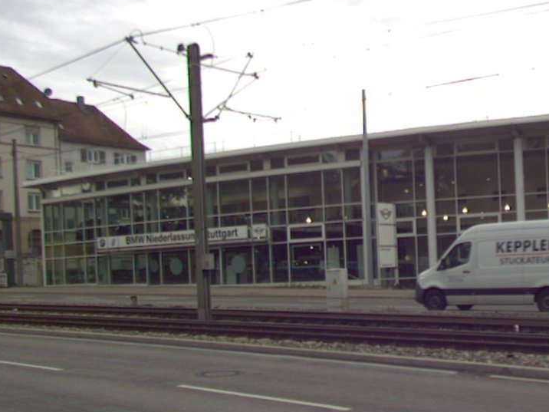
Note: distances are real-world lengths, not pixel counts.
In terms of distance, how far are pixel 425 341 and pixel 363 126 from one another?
29654 millimetres

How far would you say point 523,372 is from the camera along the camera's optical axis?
10178mm

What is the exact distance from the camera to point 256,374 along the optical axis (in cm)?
1116

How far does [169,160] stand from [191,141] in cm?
3039

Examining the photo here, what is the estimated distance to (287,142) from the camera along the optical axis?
1831 inches

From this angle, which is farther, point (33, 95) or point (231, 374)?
point (33, 95)

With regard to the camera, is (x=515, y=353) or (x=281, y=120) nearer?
(x=515, y=353)

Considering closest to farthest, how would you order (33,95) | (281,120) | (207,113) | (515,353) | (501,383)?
1. (501,383)
2. (515,353)
3. (207,113)
4. (281,120)
5. (33,95)

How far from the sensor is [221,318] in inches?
883

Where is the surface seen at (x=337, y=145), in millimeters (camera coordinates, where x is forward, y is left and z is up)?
(45009, -3788, 3419)

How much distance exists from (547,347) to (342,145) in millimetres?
33776

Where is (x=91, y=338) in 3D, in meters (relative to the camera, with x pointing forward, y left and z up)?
(18.02, 4.04, -2.94)

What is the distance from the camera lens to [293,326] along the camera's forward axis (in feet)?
58.8

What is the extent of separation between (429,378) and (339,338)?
16.1ft

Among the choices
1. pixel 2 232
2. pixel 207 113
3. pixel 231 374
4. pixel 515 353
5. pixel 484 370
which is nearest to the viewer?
pixel 484 370

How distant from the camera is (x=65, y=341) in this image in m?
17.7

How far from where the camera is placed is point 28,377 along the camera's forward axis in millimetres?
11616

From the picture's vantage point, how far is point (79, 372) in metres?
11.9

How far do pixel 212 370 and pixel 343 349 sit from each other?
263 centimetres

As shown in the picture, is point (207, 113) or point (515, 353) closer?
point (515, 353)

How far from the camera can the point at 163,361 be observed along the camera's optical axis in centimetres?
1321

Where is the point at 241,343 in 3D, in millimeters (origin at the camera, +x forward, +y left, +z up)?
(15004, 613, -2596)

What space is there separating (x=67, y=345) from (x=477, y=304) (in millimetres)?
11007
